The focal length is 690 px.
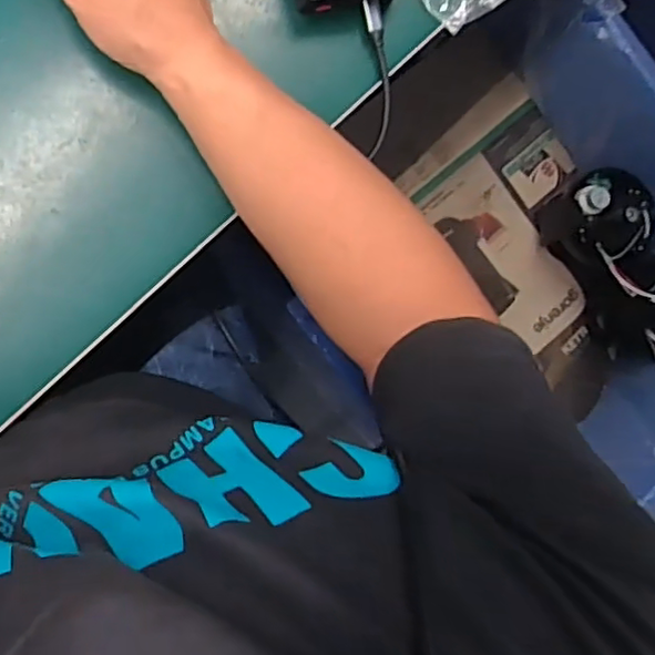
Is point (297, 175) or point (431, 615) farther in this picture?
point (297, 175)

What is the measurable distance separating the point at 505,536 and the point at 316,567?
0.07 meters

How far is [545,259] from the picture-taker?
0.86 meters

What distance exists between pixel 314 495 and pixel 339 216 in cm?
17.1

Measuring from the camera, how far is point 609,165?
0.82 meters

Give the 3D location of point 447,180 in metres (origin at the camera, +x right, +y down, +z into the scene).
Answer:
(0.145, -0.184, 0.842)

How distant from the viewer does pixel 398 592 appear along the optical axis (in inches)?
9.21

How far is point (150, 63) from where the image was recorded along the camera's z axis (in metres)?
0.37

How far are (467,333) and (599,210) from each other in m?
0.47

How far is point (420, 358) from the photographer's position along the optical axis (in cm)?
37.4

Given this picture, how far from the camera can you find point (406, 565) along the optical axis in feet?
0.80

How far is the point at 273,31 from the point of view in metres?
0.44

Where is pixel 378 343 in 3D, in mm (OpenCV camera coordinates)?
(29, 7, 410)

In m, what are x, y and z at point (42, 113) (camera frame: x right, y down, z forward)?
(-0.176, -0.132, 0.403)

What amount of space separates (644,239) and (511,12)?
30.6cm

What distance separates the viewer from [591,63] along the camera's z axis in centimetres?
73.3

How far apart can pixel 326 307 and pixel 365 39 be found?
0.18 m

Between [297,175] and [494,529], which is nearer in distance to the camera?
[494,529]

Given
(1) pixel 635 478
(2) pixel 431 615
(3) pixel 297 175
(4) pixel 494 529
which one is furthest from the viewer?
(1) pixel 635 478

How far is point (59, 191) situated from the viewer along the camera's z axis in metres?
0.41

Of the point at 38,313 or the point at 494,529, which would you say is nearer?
the point at 494,529

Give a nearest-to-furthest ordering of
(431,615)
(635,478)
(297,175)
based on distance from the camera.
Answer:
1. (431,615)
2. (297,175)
3. (635,478)

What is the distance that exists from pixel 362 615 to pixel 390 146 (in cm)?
67.6
